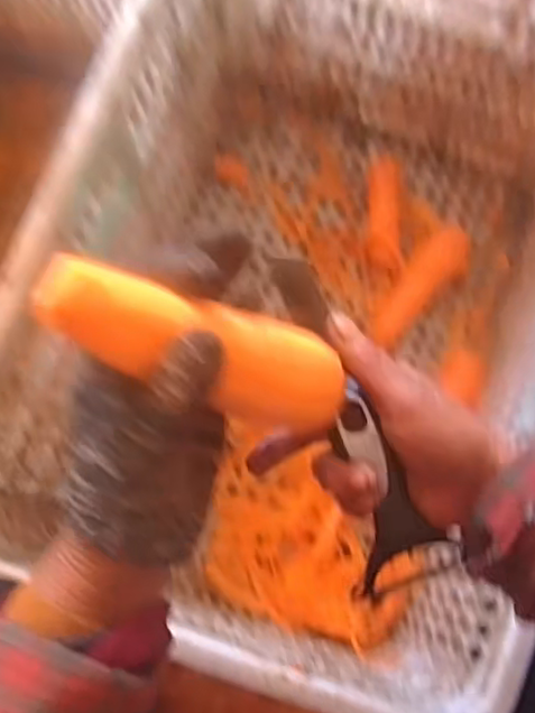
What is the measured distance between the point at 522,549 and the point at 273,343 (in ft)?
0.511

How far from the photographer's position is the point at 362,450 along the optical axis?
0.389m

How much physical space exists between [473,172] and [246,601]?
55.5 centimetres

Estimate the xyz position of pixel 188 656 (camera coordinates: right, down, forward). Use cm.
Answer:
(-5.0, 19.1, 46.0)

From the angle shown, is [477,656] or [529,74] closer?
[477,656]

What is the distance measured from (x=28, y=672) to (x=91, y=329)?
0.464 ft

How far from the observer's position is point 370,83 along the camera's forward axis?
0.837m

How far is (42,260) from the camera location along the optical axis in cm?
54.2

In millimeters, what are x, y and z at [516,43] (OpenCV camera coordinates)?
(228, -283, 714)

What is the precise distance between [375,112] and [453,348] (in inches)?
11.36

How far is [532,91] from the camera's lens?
2.499 feet

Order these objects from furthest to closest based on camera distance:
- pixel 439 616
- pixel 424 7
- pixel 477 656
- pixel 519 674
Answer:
pixel 424 7
pixel 439 616
pixel 477 656
pixel 519 674

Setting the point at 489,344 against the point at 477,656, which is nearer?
the point at 477,656

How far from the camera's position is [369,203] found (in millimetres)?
858

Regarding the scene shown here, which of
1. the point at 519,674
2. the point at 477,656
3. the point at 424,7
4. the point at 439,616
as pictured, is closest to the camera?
the point at 519,674

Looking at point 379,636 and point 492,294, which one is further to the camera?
point 492,294

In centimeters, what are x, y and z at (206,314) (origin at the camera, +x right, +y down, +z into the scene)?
(-2.5, -1.6, 31.2)

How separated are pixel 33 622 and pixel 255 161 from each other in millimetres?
680

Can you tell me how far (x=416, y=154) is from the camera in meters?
0.911

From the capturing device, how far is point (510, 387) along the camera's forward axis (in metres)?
0.683

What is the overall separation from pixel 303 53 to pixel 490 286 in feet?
1.069

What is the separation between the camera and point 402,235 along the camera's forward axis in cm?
87.5

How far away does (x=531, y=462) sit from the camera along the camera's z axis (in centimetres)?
35.4
